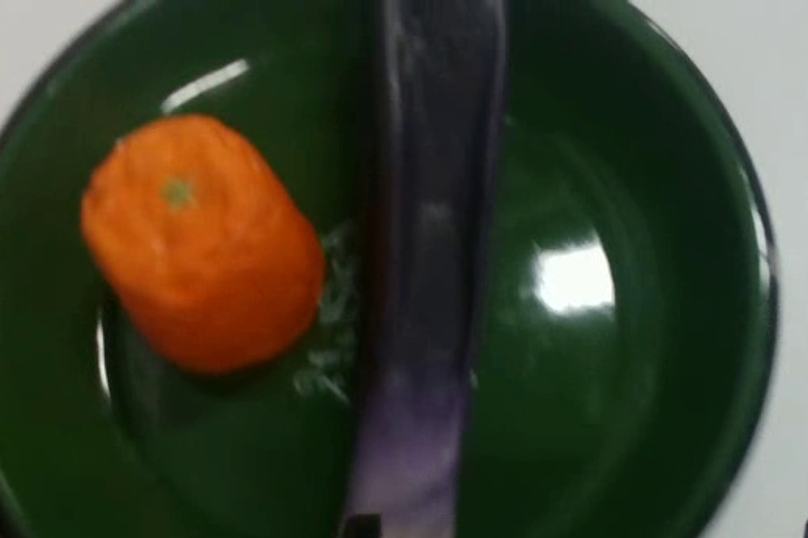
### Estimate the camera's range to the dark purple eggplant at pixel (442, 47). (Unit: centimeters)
24 centimeters

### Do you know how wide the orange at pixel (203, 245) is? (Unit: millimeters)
51 millimeters

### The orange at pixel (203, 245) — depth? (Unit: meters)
0.23 meters

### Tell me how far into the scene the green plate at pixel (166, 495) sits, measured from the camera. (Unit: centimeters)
26 centimeters

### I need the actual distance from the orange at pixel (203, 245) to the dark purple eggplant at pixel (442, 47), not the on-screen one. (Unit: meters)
0.08 meters

